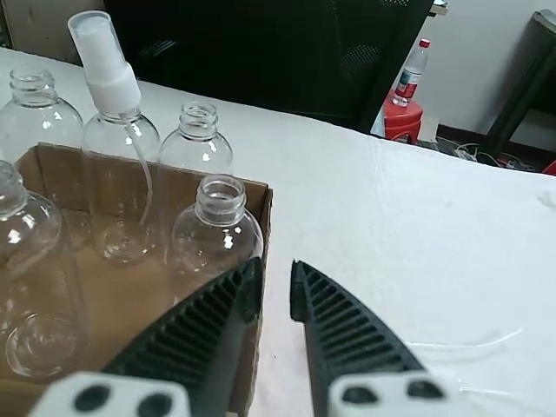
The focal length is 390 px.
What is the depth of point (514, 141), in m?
2.227
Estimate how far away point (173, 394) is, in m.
0.070
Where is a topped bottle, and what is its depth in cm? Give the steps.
Location: (118, 132)
Edges: (84, 139), (156, 132)
Apparent span = sqrt((156 - 84)**2 + (139 - 132)**2) = 72 px
Actual span ~ 3.6 cm
Distance from the camera = focal length * actual span / apparent span = 390 * 3.6 / 72 = 19.5 cm
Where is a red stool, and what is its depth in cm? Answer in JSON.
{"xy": [402, 121], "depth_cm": 142.0}
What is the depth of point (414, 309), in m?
0.272
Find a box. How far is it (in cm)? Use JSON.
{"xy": [126, 297], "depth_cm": 23.0}
